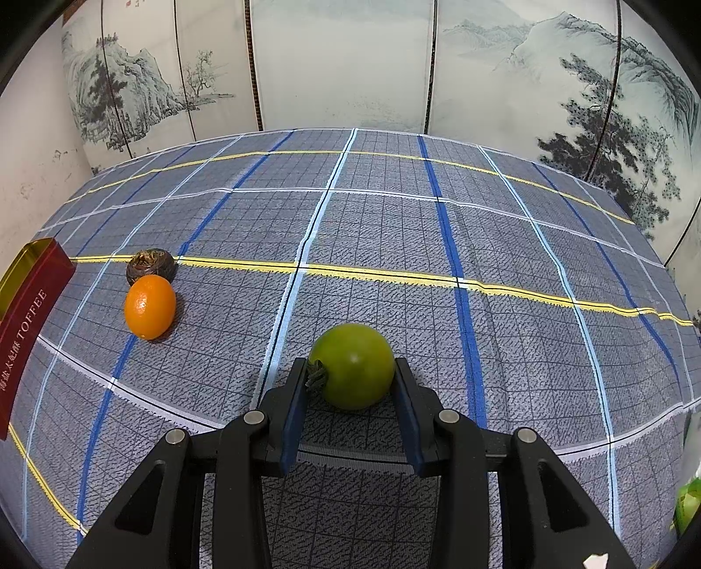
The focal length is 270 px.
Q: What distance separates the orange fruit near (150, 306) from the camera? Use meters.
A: 0.123
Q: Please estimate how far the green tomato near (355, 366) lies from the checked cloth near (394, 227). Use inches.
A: 5.3
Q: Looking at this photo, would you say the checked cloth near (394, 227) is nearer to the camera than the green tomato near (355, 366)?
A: no
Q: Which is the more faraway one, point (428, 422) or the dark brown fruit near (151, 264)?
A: dark brown fruit near (151, 264)
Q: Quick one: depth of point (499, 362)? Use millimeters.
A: 127
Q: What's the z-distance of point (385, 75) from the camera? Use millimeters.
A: 522
